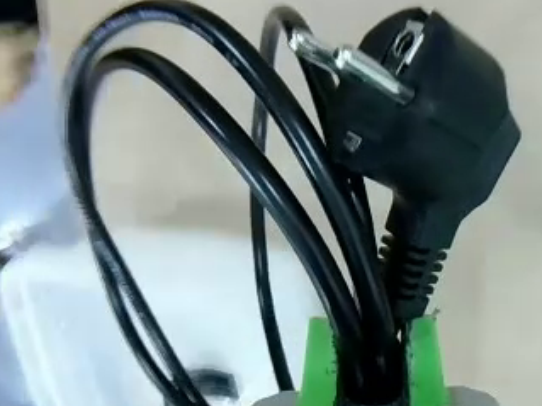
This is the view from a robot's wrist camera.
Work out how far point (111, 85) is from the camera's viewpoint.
433 millimeters.
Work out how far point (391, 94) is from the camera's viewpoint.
114 millimeters.
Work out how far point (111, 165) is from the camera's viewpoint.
462 millimeters.
